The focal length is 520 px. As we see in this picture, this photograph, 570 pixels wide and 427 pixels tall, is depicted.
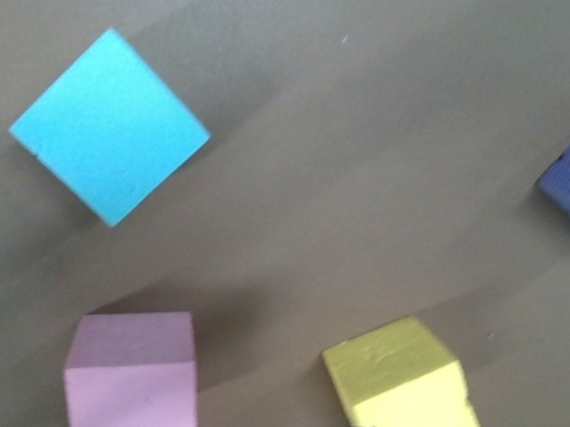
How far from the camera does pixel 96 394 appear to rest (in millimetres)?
240

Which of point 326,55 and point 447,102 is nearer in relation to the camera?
point 326,55

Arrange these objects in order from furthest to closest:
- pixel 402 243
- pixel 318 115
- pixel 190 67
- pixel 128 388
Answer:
pixel 402 243
pixel 318 115
pixel 190 67
pixel 128 388

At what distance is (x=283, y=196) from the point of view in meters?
0.30

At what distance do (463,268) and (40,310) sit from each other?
25.8cm

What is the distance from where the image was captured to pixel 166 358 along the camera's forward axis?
250 mm

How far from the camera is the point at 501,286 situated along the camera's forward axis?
343mm

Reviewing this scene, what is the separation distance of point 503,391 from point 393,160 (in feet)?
0.62

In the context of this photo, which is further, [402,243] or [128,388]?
[402,243]

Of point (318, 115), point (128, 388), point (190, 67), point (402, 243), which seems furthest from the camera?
point (402, 243)

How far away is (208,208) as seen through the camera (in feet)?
0.95

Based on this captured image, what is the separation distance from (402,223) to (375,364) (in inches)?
3.34

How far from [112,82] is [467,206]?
21.8cm

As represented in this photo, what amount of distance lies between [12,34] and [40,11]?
1.8cm

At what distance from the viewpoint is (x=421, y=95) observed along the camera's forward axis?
11.70 inches

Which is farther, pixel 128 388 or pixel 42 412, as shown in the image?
pixel 42 412

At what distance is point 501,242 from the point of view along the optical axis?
334mm

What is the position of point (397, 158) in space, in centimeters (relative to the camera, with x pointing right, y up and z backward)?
(6.3, 3.1, -30.4)

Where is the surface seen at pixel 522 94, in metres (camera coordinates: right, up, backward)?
(0.134, 0.067, -0.310)

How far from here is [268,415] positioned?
333 mm

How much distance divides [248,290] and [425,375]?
109 millimetres

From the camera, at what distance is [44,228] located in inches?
10.71

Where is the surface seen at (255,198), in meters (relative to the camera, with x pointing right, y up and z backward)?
(-0.017, 0.008, -0.293)
